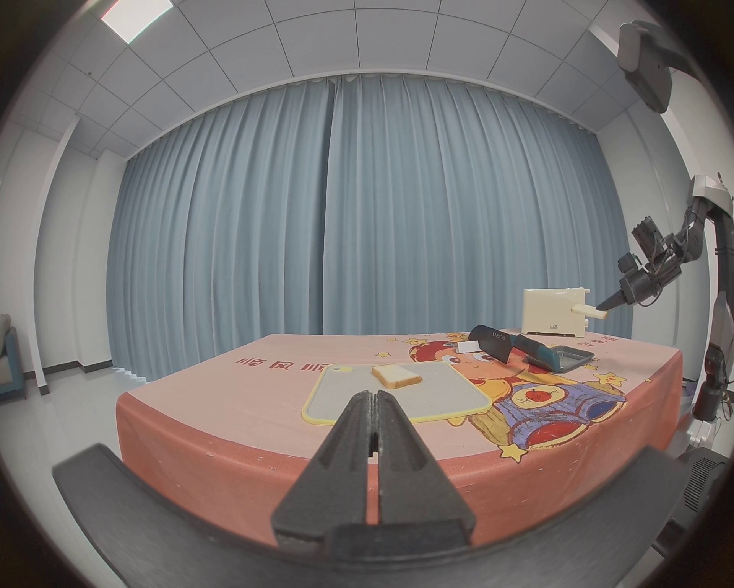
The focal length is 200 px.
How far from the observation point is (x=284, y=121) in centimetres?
125.5

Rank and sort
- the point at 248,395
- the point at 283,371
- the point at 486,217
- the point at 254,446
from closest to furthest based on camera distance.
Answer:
1. the point at 254,446
2. the point at 248,395
3. the point at 283,371
4. the point at 486,217

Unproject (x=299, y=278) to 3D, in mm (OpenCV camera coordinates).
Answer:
(-424, -85, 1186)

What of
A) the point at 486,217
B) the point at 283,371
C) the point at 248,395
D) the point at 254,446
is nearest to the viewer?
the point at 254,446

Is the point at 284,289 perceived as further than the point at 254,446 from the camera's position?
Yes

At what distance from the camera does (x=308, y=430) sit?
194mm

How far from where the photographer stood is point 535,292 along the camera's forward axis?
55.4 cm

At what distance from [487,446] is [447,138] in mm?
1743

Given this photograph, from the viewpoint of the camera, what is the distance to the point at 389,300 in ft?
3.864

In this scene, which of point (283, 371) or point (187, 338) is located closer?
point (283, 371)

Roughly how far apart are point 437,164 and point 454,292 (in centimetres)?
88.6

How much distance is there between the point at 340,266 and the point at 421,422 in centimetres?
106.7

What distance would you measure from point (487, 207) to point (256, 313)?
171.5 centimetres

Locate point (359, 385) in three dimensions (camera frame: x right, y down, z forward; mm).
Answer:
(-14, 152, 307)

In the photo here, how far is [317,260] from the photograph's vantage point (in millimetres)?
1193

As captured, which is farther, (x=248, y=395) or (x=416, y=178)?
(x=416, y=178)

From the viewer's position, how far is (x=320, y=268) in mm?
1193

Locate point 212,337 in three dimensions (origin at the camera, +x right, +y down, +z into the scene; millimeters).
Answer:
(-1146, 335, 1215)

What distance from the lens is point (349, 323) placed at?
1201mm

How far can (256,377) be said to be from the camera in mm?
327

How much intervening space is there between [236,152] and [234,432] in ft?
6.422

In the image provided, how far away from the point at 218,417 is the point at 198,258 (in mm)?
1578

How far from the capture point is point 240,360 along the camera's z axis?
1.326 ft
